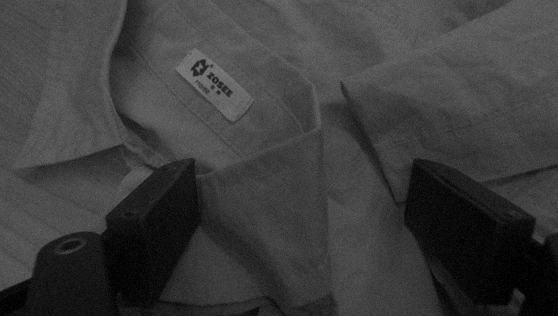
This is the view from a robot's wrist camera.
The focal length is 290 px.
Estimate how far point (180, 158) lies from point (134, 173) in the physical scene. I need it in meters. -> 0.015
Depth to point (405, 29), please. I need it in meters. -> 0.102
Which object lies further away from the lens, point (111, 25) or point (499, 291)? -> point (111, 25)
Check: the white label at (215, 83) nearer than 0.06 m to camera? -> No
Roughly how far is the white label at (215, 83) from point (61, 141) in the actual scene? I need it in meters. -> 0.062
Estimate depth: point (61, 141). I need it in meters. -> 0.108
